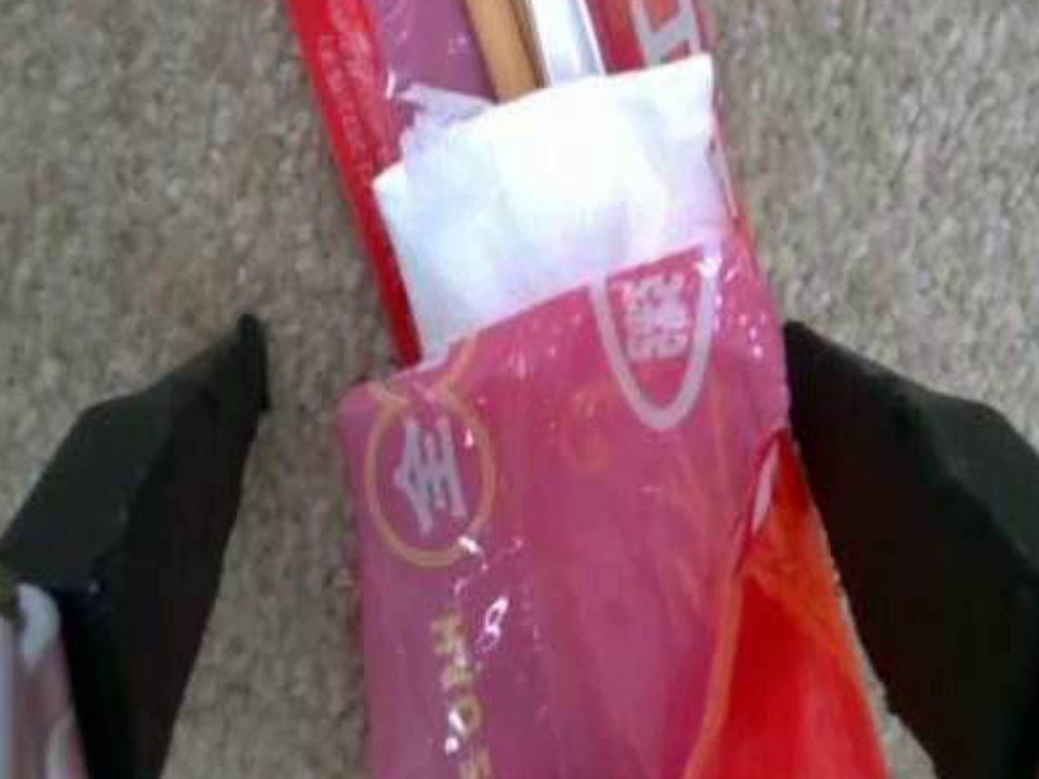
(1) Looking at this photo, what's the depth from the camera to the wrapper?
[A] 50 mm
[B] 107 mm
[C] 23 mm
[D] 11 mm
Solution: B
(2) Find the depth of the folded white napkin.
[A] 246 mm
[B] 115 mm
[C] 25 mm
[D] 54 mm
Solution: B
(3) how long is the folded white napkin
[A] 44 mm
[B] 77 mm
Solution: A
